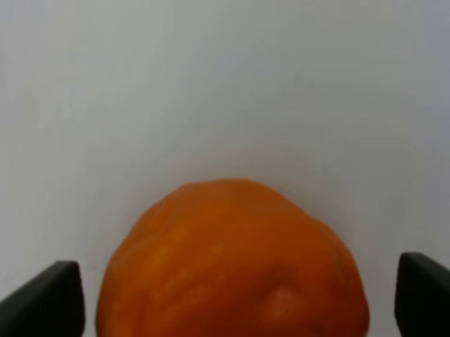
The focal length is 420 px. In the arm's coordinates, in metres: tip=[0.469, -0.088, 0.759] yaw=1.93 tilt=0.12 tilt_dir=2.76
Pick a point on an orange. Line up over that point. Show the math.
Orange: pixel (232, 260)
Going straight down, the gripper lands at: (240, 280)
Gap right in the image ≈ -0.004 m
Gap up in the image ≈ 0.018 m
Image right, in the arm's axes = (cos(yaw), sin(yaw)) = (cos(1.93), sin(1.93)) = (-0.352, 0.936)
Image up, in the arm's axes = (-sin(yaw), cos(yaw)) = (-0.936, -0.352)
Move = gap right × image right + gap up × image up = -0.004 × (-0.352, 0.936) + 0.018 × (-0.936, -0.352) = (-0.015, -0.010) m
New position = tip + move = (0.469, -0.088) + (-0.015, -0.010) = (0.454, -0.098) m
Distance to move = √((-0.015)² + (-0.010)²) = 0.018 m
Lined up already (within 0.02 m)? 0.018 < 0.02, so yes
